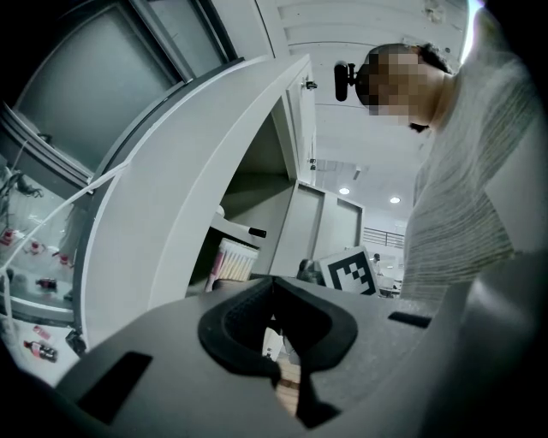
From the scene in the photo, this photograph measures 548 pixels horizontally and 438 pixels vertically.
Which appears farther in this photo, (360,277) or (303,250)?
(303,250)

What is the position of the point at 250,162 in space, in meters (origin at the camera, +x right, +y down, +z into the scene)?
(-0.077, -0.185, 0.414)

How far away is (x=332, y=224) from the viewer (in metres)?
0.365

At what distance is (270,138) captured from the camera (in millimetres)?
292

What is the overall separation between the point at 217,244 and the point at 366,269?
404 millimetres

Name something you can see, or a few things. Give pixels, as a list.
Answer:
- jar (234, 260)

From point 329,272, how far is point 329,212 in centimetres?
28.6

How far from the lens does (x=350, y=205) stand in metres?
0.394

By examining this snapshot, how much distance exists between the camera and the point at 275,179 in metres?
0.435

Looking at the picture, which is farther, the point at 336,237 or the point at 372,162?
the point at 372,162

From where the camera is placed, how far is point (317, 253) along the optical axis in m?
0.337

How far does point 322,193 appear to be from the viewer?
0.390 meters

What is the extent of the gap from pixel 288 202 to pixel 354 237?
9.58 inches

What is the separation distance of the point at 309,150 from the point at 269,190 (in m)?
0.271

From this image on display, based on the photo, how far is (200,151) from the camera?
91 millimetres

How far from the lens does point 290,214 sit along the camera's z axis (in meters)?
0.373

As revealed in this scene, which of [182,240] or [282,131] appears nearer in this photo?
[182,240]

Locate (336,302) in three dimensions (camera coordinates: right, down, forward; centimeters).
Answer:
(3.7, 5.0, 6.3)
